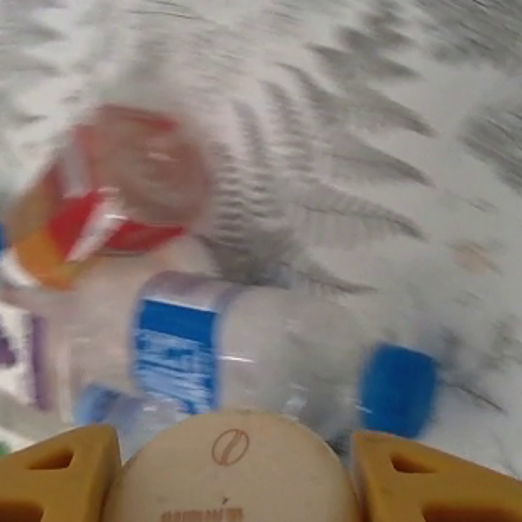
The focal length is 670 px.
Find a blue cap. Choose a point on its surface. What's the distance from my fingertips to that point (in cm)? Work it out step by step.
Where the fingertips would meet: pixel (237, 465), depth ≈ 9.4 cm
Blue cap: pixel (397, 384), depth ≈ 21.9 cm
Ahead = object depth − fingertip depth = 21.9 − 9.4 = 12.5 cm
Right of the fingertips ≈ 5.4 cm
Down from the fingertips ≈ 1.9 cm
Distance = √(ahead² + right² + down²) = √(12.5² + 5.4² + 1.9²) = 13.7 cm
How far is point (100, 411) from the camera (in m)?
0.327
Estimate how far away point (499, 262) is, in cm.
22.5
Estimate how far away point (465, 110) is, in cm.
22.7
